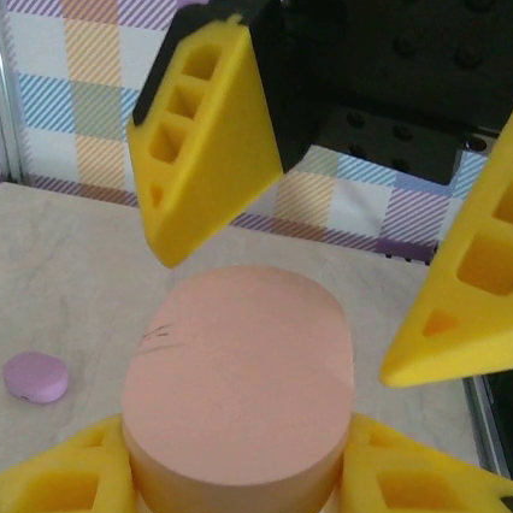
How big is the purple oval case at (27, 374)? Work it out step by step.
Actual size ~ 6.1 cm
Endpoints: (3, 366), (66, 387)
Size in the image = sqrt((66 - 3)**2 + (387 - 366)**2) = 66 px
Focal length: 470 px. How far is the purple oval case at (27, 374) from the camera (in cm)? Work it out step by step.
Distance from the camera = focal length * actual size / size in the image = 470 * 6.1 / 66 = 43.4 cm
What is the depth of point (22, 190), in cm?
77.0
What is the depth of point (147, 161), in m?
0.13
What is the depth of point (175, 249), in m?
0.13
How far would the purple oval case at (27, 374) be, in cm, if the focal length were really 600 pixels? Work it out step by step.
Distance from the camera = focal length * actual size / size in the image = 600 * 6.1 / 66 = 55.5 cm
